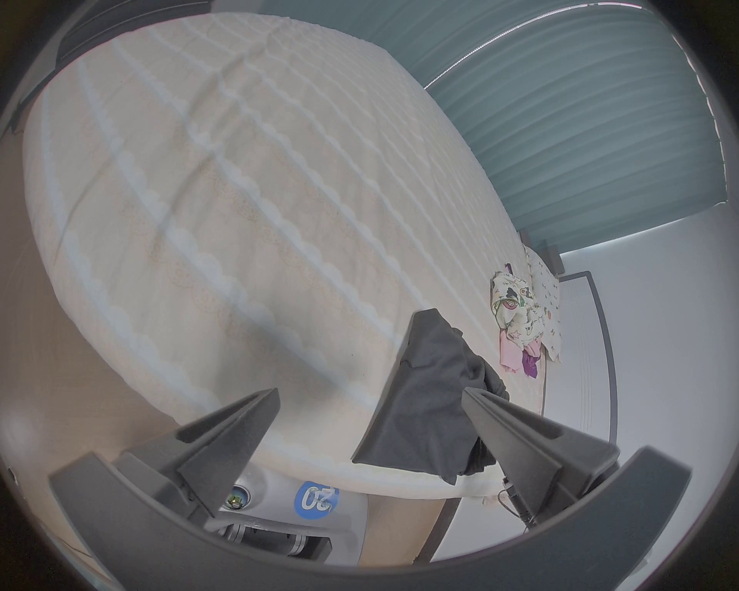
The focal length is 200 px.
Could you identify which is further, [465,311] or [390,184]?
[465,311]

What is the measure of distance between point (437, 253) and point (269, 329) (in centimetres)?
29.0

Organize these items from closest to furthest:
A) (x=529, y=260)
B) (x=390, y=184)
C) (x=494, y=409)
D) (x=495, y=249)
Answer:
(x=494, y=409) → (x=390, y=184) → (x=495, y=249) → (x=529, y=260)

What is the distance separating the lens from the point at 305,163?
196 millimetres

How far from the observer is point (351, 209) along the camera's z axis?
22.8cm

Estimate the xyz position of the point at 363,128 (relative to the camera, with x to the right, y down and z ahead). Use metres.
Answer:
(-0.007, -0.285, 0.281)

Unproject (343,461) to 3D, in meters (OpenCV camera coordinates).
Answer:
(-0.024, 0.160, 0.159)

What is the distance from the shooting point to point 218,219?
13.3 centimetres

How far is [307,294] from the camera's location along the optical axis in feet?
0.57

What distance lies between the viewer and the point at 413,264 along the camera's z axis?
28.3cm

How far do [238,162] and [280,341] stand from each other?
0.17 meters

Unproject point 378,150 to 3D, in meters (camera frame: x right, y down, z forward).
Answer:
(0.017, -0.244, 0.290)

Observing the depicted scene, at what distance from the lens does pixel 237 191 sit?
5.73 inches

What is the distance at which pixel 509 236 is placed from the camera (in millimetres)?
887

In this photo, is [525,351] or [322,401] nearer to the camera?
[322,401]

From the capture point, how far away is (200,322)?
11.6cm

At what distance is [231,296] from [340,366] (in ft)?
0.36

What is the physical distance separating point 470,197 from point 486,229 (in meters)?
0.12

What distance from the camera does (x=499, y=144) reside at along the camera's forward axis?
100.0 centimetres

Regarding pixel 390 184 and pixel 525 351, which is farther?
pixel 525 351

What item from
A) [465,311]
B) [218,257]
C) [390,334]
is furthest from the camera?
[465,311]

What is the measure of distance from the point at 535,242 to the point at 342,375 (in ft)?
6.79

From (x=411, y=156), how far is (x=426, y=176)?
5.2cm
